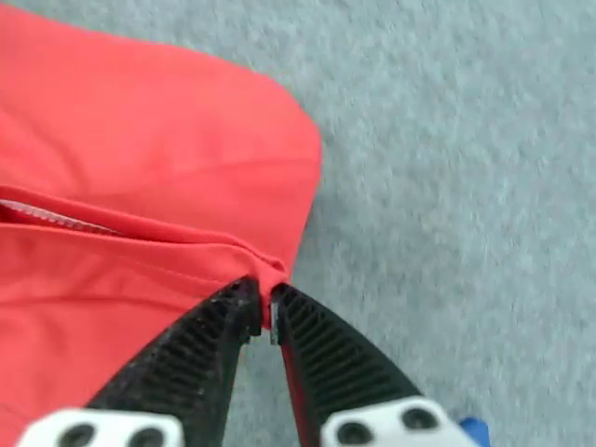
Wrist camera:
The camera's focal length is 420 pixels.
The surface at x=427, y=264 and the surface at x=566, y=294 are 128 mm apart.
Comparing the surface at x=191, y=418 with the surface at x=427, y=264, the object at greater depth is the surface at x=427, y=264.
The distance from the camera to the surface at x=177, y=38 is 251 mm.
